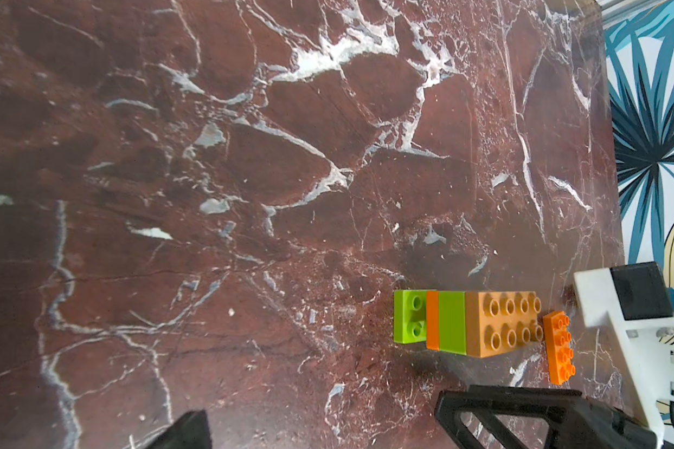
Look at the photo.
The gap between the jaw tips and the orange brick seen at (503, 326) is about 13.0 cm.
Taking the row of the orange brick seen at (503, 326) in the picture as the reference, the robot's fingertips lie below it.
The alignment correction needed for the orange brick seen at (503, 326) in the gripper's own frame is 6.7 cm to the right and 5.6 cm down.
